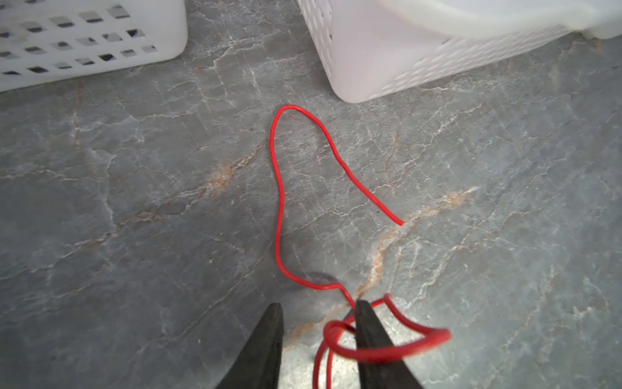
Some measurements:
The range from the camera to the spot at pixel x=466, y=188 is 6.5 inches.
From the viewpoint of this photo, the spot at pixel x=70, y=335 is 4.4 inches away.
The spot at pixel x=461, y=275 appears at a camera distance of 6.0 inches.
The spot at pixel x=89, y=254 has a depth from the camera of 4.7 inches.
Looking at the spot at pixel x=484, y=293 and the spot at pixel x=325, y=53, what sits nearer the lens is the spot at pixel x=325, y=53.
